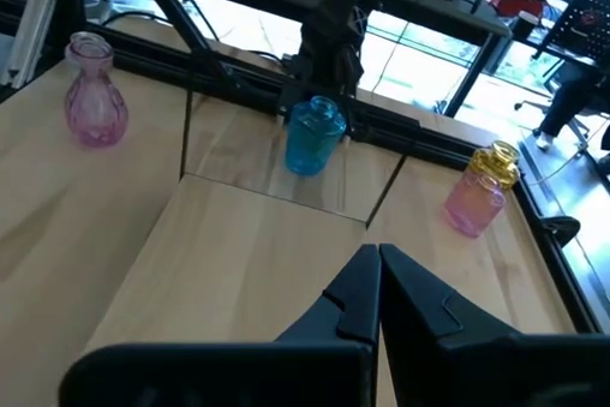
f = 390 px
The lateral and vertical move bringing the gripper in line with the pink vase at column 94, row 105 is 10.6 inches to the left and 0.0 inches up.
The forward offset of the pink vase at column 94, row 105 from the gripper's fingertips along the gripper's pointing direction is 12.3 inches.
